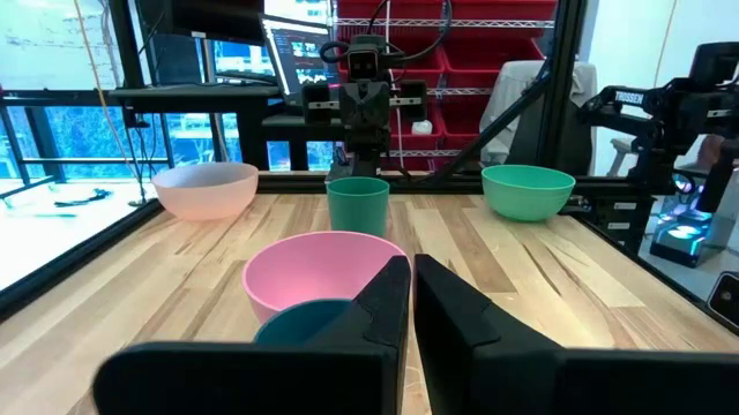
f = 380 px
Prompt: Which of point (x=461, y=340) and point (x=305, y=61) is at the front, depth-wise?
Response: point (x=461, y=340)

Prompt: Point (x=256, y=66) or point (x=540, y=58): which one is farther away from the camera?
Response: point (x=256, y=66)

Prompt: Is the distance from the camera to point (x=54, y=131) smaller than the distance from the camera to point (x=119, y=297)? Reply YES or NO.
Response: NO

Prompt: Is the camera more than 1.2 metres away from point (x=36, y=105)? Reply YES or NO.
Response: YES

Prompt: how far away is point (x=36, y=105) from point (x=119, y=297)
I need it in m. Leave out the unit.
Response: 3.37

